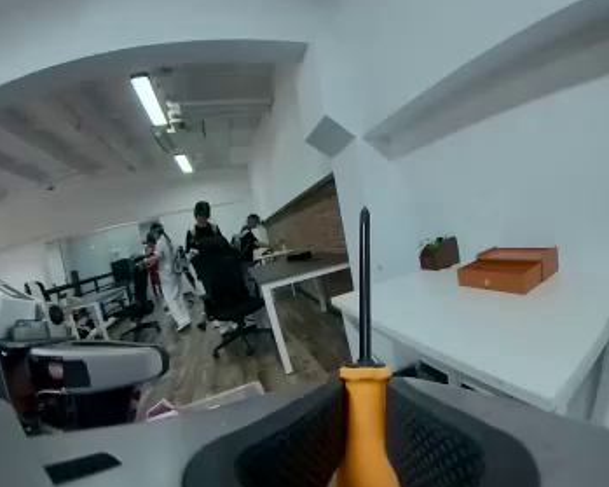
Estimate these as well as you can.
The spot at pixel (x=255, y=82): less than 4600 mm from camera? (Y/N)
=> Y.
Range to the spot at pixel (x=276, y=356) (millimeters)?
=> 2450 mm.
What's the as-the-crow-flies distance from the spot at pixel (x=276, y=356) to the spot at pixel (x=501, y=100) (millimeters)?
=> 2568 mm.
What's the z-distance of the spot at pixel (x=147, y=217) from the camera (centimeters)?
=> 616.1 cm.
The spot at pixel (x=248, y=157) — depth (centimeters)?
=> 625.1 cm.
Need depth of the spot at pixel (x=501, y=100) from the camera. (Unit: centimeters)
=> 74.2 cm.
